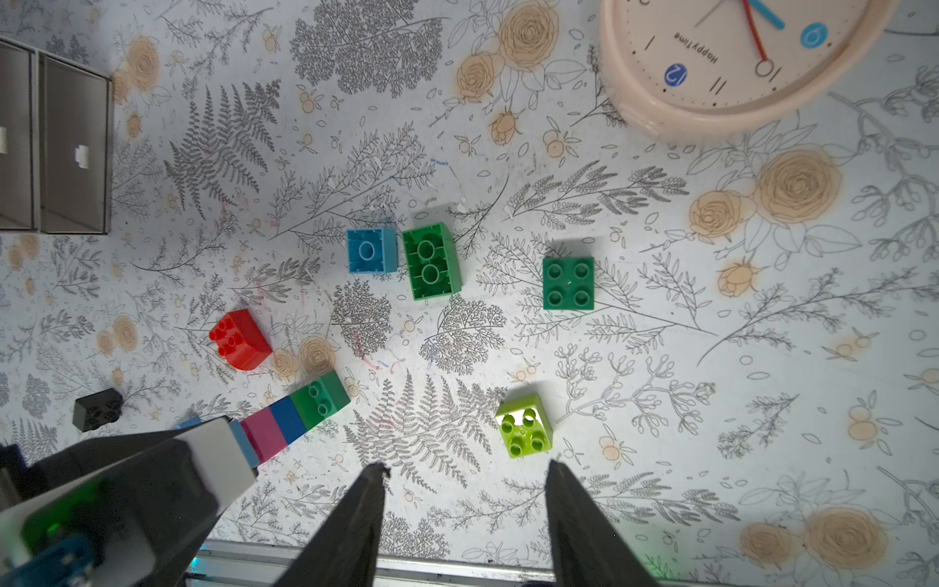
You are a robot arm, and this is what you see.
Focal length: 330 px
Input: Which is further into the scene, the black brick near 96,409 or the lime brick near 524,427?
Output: black brick
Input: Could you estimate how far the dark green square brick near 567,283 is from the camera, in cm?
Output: 21.0
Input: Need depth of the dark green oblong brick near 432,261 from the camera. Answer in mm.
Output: 234
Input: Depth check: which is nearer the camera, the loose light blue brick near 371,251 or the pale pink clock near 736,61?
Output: pale pink clock
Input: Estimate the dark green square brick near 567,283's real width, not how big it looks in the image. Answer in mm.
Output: 32
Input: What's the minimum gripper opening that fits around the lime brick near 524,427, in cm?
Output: 3.4
